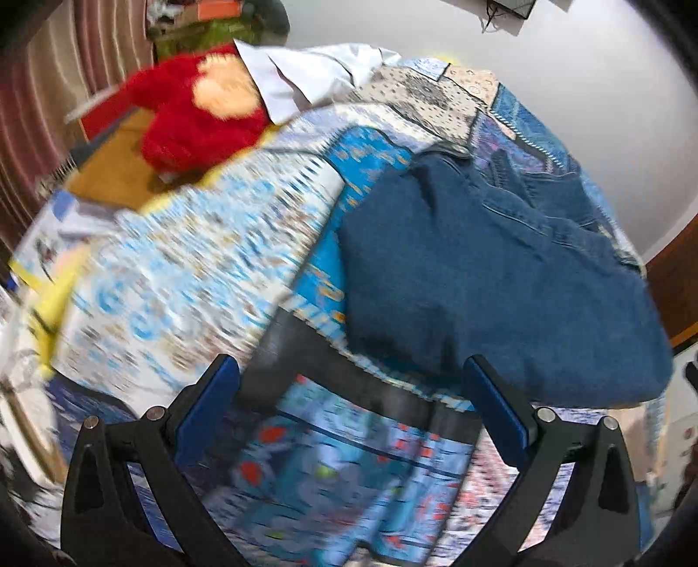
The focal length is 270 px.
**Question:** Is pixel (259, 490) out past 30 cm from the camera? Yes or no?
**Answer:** No

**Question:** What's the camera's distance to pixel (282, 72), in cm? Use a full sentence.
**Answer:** The distance between the lens and pixel (282, 72) is 33.0 cm.

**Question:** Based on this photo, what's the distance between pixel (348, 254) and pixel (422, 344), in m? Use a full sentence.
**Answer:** Pixel (348, 254) and pixel (422, 344) are 0.082 m apart.

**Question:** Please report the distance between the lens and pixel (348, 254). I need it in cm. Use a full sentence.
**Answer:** In this image, the depth of pixel (348, 254) is roughly 19.0 cm.

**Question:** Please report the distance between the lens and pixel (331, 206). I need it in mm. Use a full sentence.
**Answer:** Pixel (331, 206) is at a depth of 207 mm.

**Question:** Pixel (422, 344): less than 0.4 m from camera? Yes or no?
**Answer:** Yes

